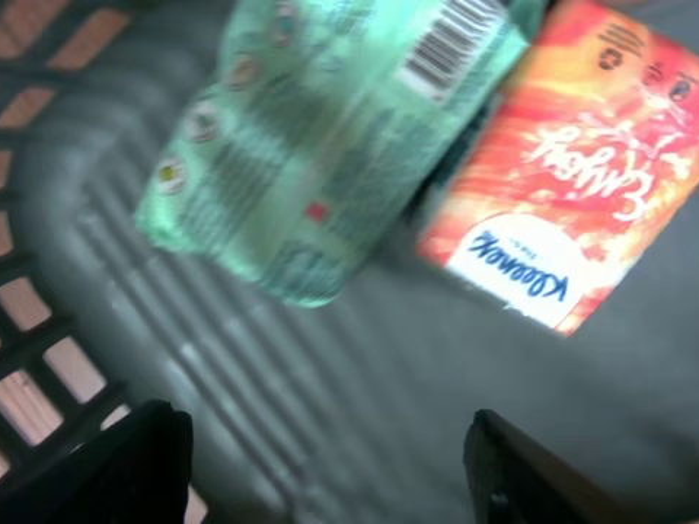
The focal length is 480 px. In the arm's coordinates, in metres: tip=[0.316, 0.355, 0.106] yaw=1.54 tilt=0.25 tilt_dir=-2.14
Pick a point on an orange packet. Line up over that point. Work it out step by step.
Orange packet: pixel (624, 117)
Where the gripper would land: (371, 282)
Gap right in the image ≈ 0.063 m
Gap up in the image ≈ 0.060 m
Image right, in the arm's axes = (cos(yaw), sin(yaw)) = (cos(1.54), sin(1.54)) = (0.031, 1.000)
Image up, in the arm's axes = (-sin(yaw), cos(yaw)) = (-1.000, 0.031)
Move = gap right * image right + gap up * image up = 0.063 * (0.031, 1.000) + 0.060 * (-1.000, 0.031) = (-0.058, 0.065) m
Goal = tip + move = (0.316, 0.355) + (-0.058, 0.065) = (0.258, 0.420) m
Distance to move = sqrt((-0.058)^2 + 0.065^2) = 0.087 m
Already lined up (within 0.02 m)? 0.087 >= 0.02, so no
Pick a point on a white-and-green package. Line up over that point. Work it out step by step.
White-and-green package: pixel (358, 79)
Where the gripper would land: (371, 282)
Gap right in the image ≈ -0.003 m
Gap up in the image ≈ 0.069 m
Image right, in the arm's axes = (cos(yaw), sin(yaw)) = (cos(1.54), sin(1.54)) = (0.031, 1.000)
Image up, in the arm's axes = (-sin(yaw), cos(yaw)) = (-1.000, 0.031)
Move = gap right * image right + gap up * image up = -0.003 * (0.031, 1.000) + 0.069 * (-1.000, 0.031) = (-0.069, -0.001) m
Goal = tip + move = (0.316, 0.355) + (-0.069, -0.001) = (0.247, 0.354) m
Distance to move = sqrt((-0.069)^2 + (-0.001)^2) = 0.069 m
Already lined up (within 0.02 m)? 0.069 >= 0.02, so no
